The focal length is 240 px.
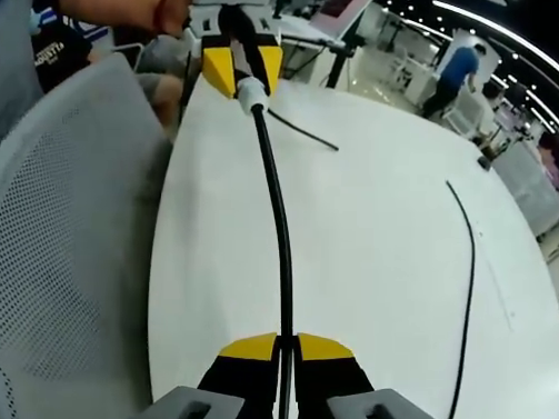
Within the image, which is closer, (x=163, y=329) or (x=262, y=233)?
(x=163, y=329)

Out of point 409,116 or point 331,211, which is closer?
point 331,211

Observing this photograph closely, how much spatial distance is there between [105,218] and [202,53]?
18.4cm

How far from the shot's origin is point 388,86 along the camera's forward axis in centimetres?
377.8

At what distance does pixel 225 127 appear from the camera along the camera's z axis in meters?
0.39

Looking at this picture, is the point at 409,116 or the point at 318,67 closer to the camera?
the point at 409,116

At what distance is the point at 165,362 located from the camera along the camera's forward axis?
0.16 m

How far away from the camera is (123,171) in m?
0.24

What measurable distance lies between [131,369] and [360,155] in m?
0.48

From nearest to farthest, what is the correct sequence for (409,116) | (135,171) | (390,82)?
(135,171) → (409,116) → (390,82)

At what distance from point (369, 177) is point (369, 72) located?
15.788 ft

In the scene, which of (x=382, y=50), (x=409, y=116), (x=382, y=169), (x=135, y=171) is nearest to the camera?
(x=135, y=171)

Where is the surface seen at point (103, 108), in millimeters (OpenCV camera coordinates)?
(-207, -123, 202)

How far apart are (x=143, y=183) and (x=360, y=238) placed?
11.66 inches

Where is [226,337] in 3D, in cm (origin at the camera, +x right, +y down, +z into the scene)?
(-4.9, 11.7, 19.0)

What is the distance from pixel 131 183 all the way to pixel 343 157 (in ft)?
1.13

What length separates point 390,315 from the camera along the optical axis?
9.35 inches

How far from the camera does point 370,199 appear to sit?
0.35 m

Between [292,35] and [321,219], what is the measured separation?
0.49 metres

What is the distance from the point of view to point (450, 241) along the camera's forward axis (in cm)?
34.5

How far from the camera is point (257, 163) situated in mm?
343

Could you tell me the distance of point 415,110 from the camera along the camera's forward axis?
10.660 ft

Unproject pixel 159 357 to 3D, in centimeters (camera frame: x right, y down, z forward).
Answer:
(-10.9, 13.1, 16.1)
